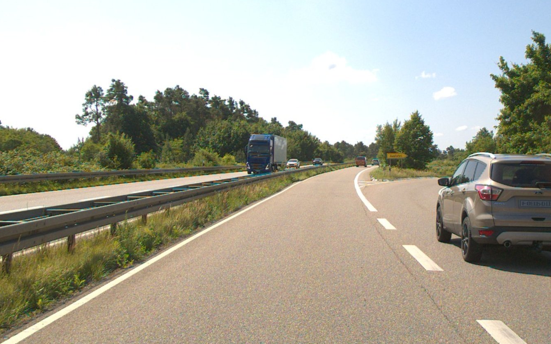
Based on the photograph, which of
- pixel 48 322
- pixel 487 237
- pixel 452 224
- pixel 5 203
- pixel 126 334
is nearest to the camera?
pixel 126 334

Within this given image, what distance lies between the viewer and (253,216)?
18709 millimetres

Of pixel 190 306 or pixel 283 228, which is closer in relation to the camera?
pixel 190 306

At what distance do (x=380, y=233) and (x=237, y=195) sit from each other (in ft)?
32.0

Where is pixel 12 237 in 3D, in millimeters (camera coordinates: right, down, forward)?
(-2860, 675, 7475)

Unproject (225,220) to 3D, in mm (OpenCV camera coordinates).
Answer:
(-1285, 1198, 17230)

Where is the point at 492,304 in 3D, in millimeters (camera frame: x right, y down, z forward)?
(2376, 1386, 7137)

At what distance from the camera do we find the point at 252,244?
40.5ft

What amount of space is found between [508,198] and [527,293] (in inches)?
63.4

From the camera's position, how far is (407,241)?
12.9m

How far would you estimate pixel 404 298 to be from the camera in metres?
7.58

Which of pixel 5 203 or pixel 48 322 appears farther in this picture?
pixel 5 203

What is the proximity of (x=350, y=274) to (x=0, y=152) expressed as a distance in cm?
2736

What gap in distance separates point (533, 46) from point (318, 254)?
967 inches

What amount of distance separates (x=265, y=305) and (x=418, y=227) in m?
9.33

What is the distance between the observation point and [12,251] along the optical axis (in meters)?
7.43

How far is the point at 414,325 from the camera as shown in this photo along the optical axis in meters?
6.31

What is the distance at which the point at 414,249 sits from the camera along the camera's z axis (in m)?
11.7

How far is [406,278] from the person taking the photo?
29.3 feet

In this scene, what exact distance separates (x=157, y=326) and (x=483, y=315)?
3.25 metres

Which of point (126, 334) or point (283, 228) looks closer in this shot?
point (126, 334)

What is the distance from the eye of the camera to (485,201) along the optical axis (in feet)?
31.1

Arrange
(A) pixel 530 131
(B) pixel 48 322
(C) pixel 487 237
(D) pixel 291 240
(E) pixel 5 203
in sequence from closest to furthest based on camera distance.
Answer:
1. (B) pixel 48 322
2. (C) pixel 487 237
3. (D) pixel 291 240
4. (E) pixel 5 203
5. (A) pixel 530 131
